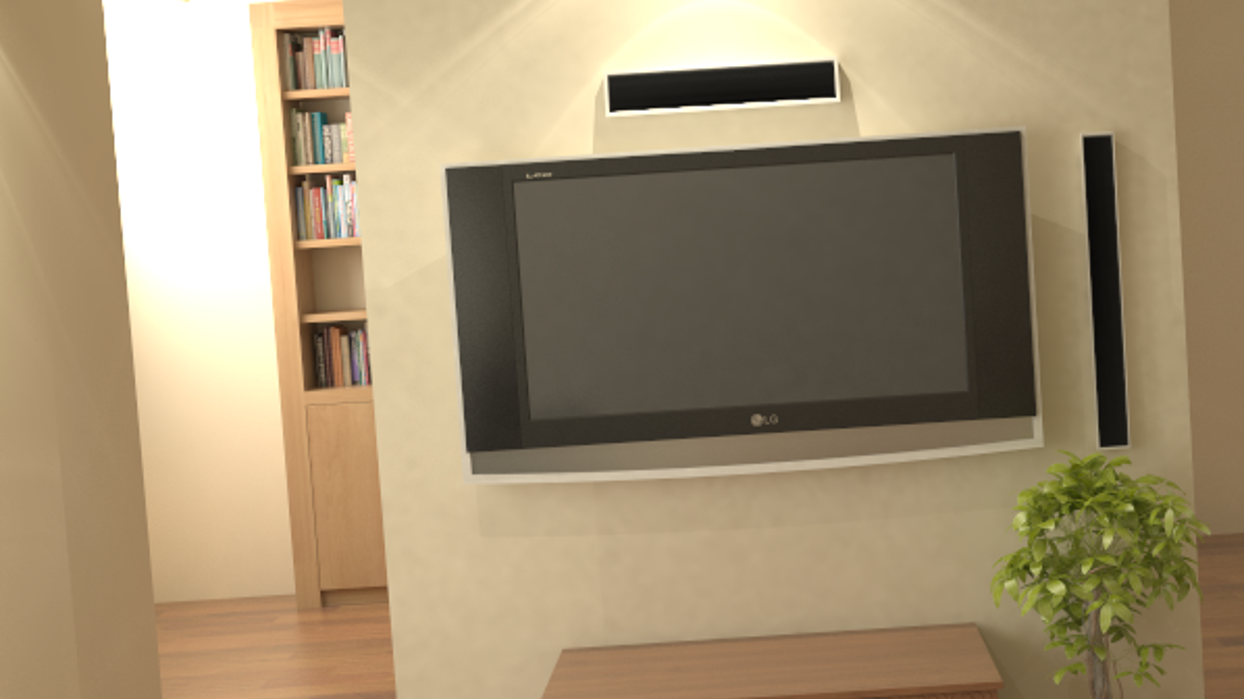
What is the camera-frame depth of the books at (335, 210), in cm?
757.2
